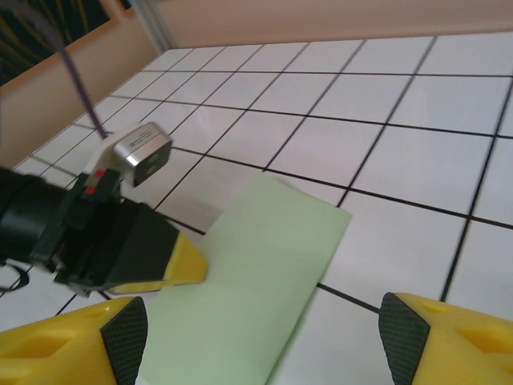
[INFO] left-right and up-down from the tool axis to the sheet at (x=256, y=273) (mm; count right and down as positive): [-2, 99]
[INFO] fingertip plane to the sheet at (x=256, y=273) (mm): 135
